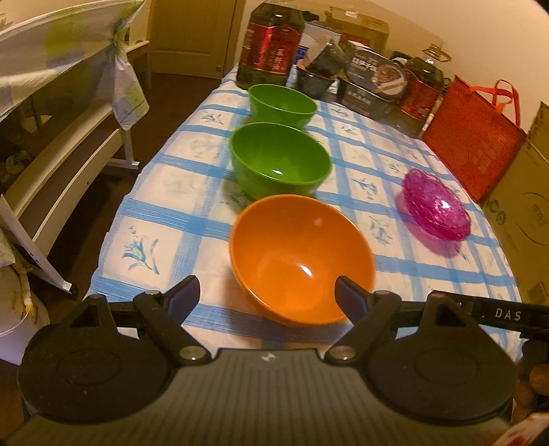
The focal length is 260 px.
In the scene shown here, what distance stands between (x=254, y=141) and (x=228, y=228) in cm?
15.1

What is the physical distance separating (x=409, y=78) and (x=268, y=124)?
0.616 m

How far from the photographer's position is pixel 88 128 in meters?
0.632

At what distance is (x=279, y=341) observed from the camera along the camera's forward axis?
0.246 metres

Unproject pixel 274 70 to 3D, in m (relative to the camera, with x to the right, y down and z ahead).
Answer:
(0.019, -0.408, 0.627)

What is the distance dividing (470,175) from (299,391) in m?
0.842

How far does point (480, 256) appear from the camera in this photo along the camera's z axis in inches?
16.57

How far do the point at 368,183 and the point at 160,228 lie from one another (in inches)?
15.26

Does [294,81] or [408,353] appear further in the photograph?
[294,81]

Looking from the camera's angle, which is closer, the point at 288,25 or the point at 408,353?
the point at 408,353

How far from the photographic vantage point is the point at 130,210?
30.6cm

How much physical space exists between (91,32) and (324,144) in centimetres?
69.3

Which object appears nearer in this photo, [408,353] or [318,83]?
[408,353]

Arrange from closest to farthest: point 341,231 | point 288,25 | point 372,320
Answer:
point 372,320 → point 341,231 → point 288,25

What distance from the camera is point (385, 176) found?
0.522 m

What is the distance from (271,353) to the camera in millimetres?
60

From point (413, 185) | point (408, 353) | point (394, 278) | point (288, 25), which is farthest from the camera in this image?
point (288, 25)

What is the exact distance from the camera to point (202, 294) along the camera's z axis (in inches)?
10.35

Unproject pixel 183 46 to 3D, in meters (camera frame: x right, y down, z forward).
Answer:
(-0.688, -1.389, 1.666)

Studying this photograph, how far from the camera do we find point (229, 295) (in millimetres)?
269

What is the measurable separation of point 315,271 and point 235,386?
0.860 feet

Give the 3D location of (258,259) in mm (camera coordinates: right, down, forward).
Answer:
(-10, 47, 287)

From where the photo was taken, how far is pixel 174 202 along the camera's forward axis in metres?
0.336
